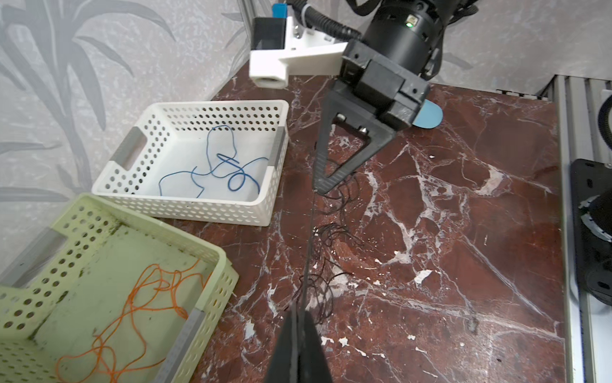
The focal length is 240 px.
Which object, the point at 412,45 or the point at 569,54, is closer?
the point at 412,45

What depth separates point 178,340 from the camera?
0.25 metres

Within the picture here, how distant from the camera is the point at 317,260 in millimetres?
362

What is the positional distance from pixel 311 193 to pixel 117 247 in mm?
348

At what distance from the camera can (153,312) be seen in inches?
13.64

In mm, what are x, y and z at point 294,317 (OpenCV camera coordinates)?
(-4, 43, 88)

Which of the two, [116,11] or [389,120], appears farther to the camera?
[116,11]

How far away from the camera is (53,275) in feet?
1.19

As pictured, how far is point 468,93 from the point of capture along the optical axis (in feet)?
1.66

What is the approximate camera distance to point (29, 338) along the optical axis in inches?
13.68

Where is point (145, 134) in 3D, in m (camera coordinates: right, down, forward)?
(-0.318, -0.106, 0.466)

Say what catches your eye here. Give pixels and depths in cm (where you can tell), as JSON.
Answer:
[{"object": "orange cable", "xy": [135, 308]}, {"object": "white basket", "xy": [187, 105], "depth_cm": 47.0}, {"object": "green basket", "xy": [217, 267], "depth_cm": 28.7}, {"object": "blue cable", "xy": [217, 167]}]

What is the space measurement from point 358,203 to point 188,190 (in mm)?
318

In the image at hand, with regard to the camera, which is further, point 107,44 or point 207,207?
point 107,44

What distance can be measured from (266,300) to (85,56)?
19.23 inches

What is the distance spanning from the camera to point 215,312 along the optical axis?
314mm

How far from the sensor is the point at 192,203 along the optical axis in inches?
14.00

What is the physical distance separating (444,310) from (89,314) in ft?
1.66
